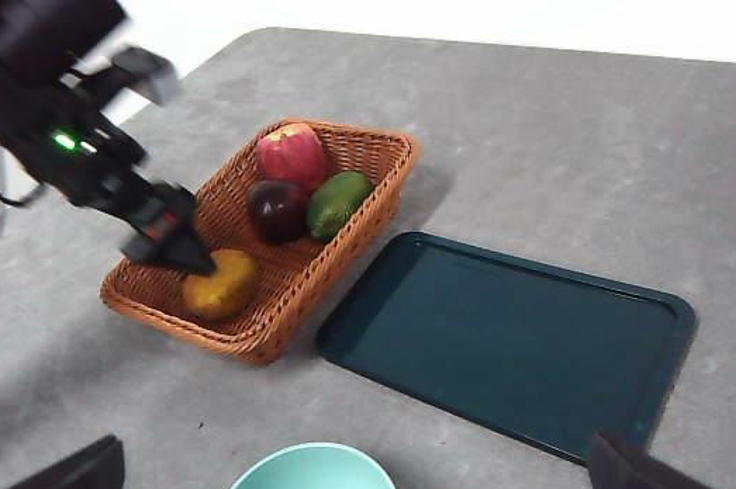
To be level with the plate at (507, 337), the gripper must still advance 355 mm.
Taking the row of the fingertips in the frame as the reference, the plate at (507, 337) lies above it.
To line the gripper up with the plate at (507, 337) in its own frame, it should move 120 mm right and 137 mm down.
